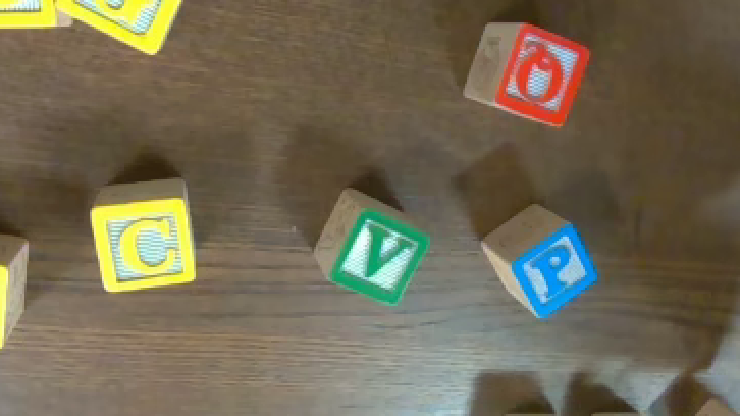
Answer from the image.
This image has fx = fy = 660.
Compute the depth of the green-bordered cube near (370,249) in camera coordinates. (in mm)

241

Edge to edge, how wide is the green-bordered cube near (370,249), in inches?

1.5

